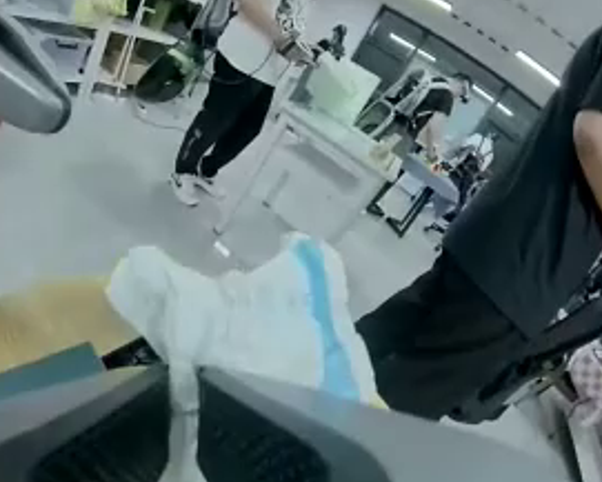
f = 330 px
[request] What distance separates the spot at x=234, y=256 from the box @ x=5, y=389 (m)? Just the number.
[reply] 1.62
